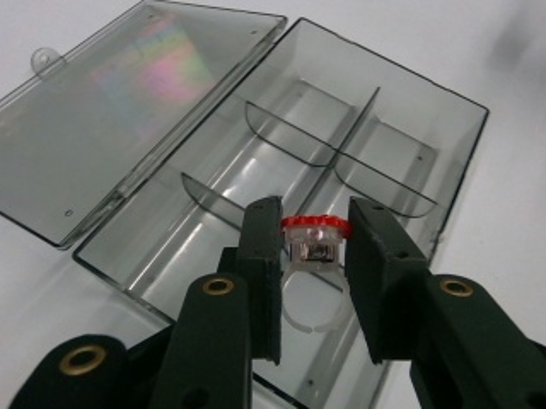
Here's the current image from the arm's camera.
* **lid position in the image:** (116, 103)
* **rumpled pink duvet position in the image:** No rumpled pink duvet in view.
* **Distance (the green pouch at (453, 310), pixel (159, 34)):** No green pouch visible.
